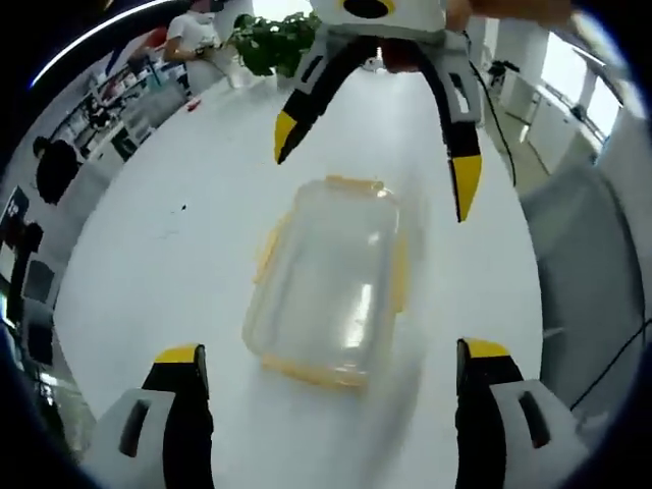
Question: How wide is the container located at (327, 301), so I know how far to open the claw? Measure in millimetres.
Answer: ~169 millimetres

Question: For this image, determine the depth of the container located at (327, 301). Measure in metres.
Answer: ~0.223 metres

